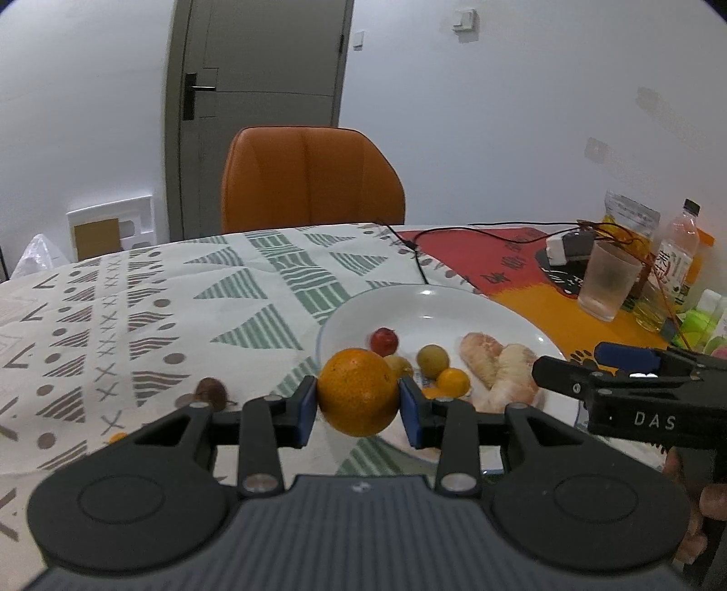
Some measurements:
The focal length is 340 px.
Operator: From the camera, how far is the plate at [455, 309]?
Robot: 0.316 meters
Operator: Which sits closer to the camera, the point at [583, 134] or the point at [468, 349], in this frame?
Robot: the point at [468, 349]
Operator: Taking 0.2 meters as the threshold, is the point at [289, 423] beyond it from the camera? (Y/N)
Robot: N
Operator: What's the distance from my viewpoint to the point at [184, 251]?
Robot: 0.410 meters
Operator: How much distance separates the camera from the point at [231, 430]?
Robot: 0.088 meters
